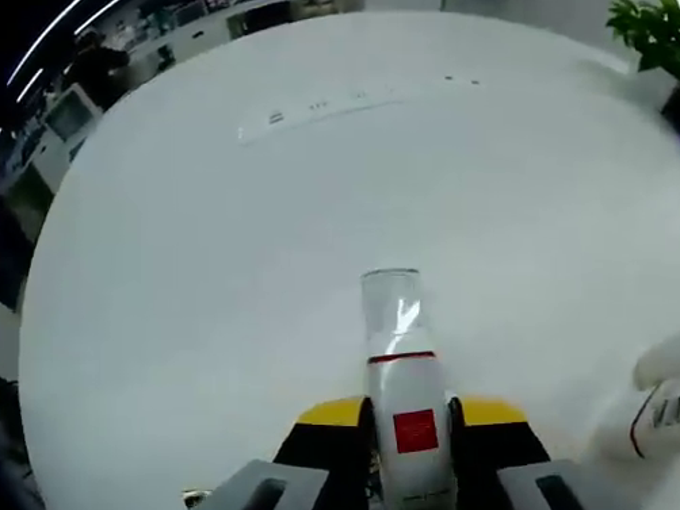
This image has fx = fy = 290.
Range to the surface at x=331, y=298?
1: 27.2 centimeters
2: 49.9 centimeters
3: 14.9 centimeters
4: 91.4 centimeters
3
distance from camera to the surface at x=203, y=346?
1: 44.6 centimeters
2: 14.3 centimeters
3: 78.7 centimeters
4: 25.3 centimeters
2
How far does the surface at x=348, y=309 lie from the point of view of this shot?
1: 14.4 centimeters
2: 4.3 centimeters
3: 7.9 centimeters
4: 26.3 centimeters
1
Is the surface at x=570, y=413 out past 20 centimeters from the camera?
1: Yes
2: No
2
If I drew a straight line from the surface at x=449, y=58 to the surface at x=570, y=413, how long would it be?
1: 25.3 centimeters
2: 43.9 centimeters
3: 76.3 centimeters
2
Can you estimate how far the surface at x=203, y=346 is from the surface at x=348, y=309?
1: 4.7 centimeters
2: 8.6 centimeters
2
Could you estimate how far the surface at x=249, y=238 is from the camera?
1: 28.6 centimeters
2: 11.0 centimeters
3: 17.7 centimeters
3
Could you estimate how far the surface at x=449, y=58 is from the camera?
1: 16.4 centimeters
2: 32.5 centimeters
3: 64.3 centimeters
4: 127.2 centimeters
2
